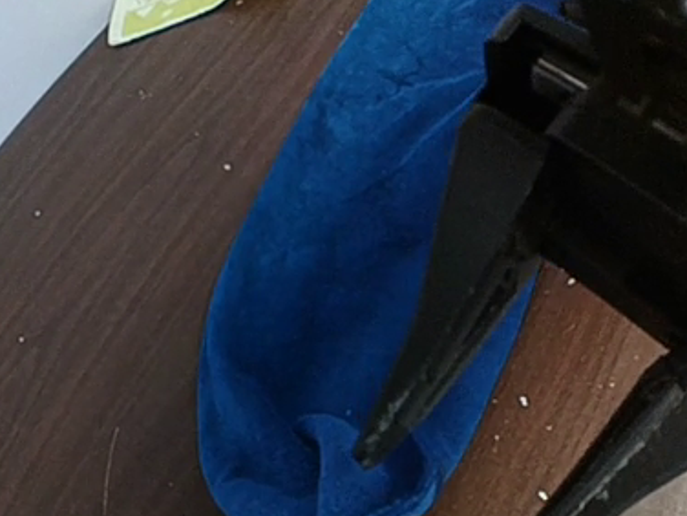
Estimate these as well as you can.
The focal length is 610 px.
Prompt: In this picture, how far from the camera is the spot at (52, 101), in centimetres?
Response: about 57.0 centimetres

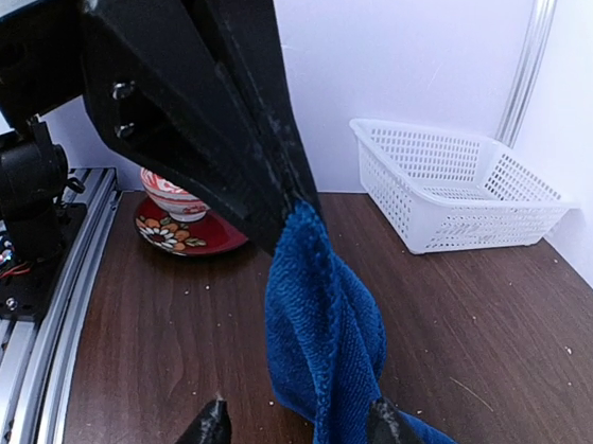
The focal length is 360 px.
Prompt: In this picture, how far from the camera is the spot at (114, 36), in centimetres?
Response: about 6.0 centimetres

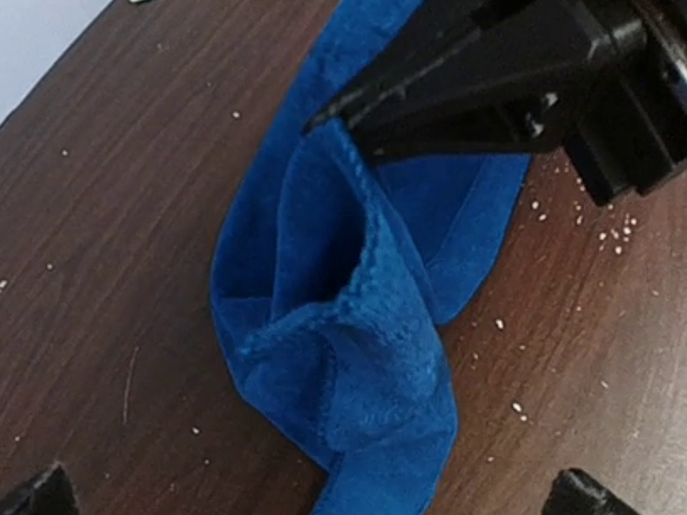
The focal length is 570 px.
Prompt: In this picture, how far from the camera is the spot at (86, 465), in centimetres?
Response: about 34.0 centimetres

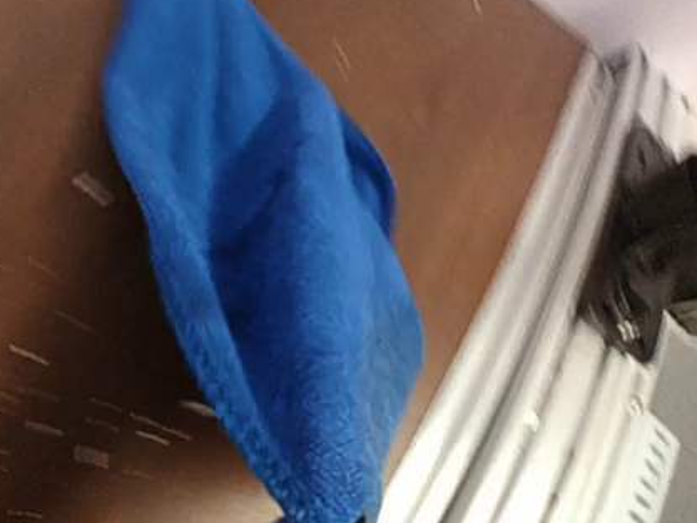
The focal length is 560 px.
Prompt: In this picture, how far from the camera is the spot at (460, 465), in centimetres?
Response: about 24.2 centimetres

